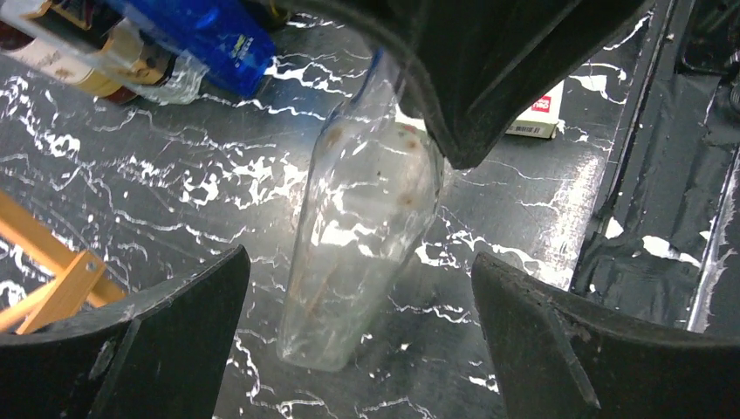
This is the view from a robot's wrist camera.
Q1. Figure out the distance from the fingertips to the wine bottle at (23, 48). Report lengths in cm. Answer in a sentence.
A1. The Euclidean distance from the gripper fingertips to the wine bottle at (23, 48) is 35.2 cm.

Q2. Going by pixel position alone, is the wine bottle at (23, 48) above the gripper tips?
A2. Yes.

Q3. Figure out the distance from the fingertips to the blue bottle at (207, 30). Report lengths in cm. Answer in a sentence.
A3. The Euclidean distance from the gripper fingertips to the blue bottle at (207, 30) is 24.4 cm.

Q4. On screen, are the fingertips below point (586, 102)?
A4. Yes.

